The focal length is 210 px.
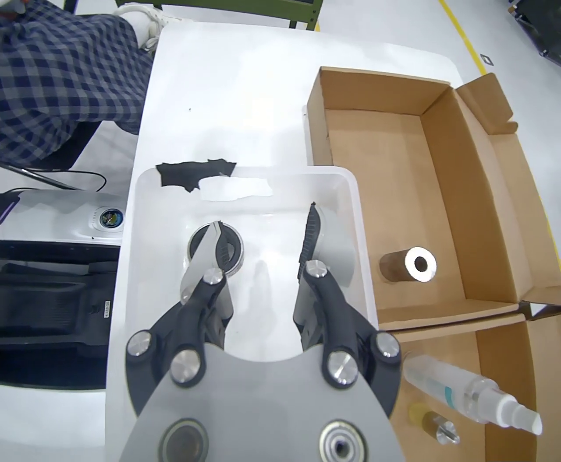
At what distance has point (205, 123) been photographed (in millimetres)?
304

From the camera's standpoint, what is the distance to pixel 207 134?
0.300 m

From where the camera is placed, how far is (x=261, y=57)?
1.138 ft

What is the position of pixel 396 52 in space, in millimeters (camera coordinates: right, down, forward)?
(240, -333, 389)

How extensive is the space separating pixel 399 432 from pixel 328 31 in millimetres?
1792

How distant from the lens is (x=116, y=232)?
0.452m

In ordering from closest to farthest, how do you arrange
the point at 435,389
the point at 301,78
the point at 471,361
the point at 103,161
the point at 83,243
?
1. the point at 435,389
2. the point at 471,361
3. the point at 301,78
4. the point at 83,243
5. the point at 103,161

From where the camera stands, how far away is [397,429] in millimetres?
222

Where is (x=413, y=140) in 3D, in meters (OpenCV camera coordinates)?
(0.229, -0.133, 0.335)

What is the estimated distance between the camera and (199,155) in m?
0.290

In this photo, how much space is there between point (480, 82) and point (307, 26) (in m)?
0.627

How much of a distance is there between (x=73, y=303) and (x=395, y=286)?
0.694 meters

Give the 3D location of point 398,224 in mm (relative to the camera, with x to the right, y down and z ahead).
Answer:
(175, 5, 292)

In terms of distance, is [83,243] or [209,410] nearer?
[209,410]

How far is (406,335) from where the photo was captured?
0.192 m

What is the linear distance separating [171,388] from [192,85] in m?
0.381

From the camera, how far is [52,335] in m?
0.452

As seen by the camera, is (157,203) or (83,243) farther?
(83,243)

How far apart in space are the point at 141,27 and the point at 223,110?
302mm

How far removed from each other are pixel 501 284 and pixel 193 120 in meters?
0.462

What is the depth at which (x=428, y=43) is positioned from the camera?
136.9 centimetres

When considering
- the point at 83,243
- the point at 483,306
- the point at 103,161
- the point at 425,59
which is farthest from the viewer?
the point at 103,161

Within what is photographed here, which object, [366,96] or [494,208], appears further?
[366,96]
